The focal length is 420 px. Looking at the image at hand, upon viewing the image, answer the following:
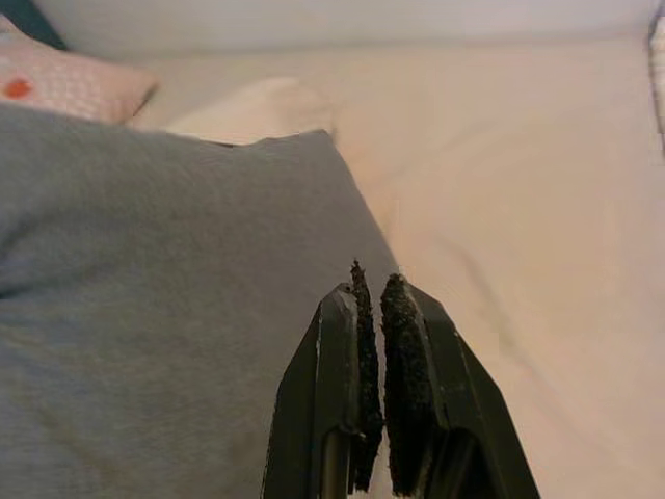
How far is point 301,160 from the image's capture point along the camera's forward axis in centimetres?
33.2

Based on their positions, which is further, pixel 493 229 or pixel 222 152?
pixel 493 229

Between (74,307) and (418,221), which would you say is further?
(418,221)

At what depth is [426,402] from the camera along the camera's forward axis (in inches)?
2.80

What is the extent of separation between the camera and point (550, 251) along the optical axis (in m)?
0.477

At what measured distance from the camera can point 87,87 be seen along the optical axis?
2.613ft

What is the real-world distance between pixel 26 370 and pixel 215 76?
85.2 centimetres

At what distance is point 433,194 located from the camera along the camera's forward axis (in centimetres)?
56.8

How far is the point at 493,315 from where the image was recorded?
44.9 centimetres

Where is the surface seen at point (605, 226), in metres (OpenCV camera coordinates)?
(0.315, -0.023, 0.480)

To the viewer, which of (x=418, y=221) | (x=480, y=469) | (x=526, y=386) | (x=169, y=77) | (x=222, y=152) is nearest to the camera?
(x=480, y=469)

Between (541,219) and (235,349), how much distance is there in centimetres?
44.0

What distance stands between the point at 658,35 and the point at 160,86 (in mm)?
919

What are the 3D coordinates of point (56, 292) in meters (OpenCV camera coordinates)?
(-0.111, 0.019, 0.171)

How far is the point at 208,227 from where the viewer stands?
0.225 meters

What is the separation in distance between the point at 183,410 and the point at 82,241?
0.084m

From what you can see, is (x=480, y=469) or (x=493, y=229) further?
(x=493, y=229)

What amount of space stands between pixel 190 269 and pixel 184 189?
0.047 metres

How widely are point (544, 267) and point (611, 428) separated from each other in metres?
0.169

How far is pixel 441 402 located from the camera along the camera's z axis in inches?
2.74

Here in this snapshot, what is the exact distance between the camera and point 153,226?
0.204m

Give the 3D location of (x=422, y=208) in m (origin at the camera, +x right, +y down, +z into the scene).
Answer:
(0.122, -0.050, 0.558)

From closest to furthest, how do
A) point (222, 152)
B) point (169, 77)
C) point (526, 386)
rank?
1. point (222, 152)
2. point (526, 386)
3. point (169, 77)
